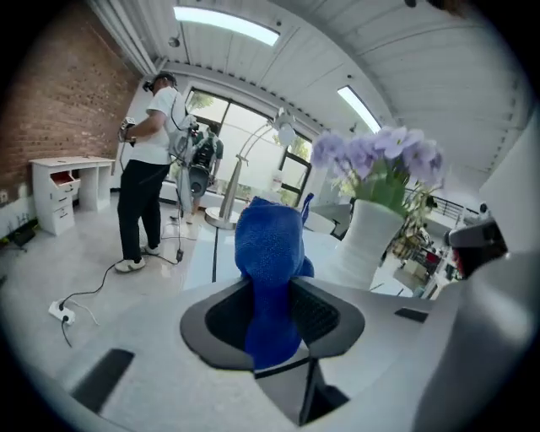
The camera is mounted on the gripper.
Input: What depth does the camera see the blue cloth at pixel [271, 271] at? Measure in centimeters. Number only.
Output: 10.1
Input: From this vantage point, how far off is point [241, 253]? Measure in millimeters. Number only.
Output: 107
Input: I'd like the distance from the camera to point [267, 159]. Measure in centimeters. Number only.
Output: 303.3
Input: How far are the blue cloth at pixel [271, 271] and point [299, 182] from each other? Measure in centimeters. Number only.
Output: 364.3
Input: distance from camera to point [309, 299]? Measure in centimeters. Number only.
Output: 8.0
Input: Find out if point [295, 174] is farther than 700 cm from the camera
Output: No.
